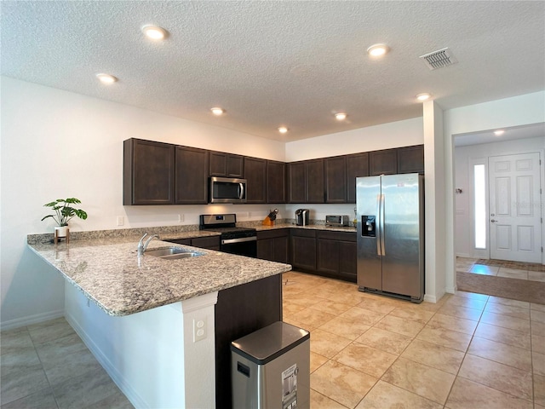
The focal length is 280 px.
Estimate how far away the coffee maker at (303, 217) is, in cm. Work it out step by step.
Edge pixels: (302, 208), (302, 226)
Actual size: about 34.0 cm
Size in pixels = 226 - 208 = 18 px
Distance = focal length * actual size / size in pixels = 280 * 34.0 / 18 = 528.9 cm
